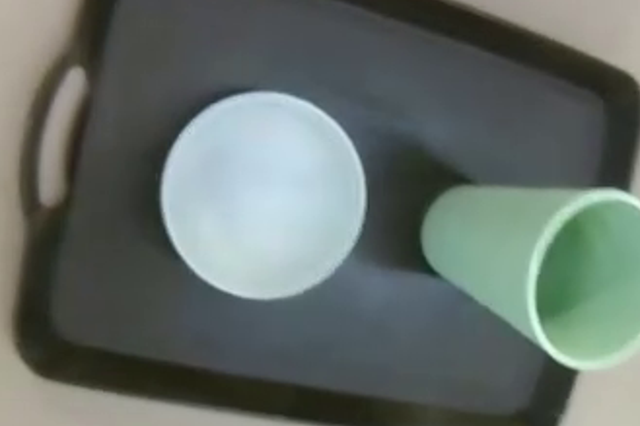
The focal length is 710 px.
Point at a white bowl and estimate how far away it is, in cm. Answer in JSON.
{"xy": [263, 176], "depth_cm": 44.0}
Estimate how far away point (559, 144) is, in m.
0.55
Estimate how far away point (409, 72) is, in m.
0.48
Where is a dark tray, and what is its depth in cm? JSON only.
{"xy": [199, 14], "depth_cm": 42.5}
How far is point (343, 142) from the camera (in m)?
0.44
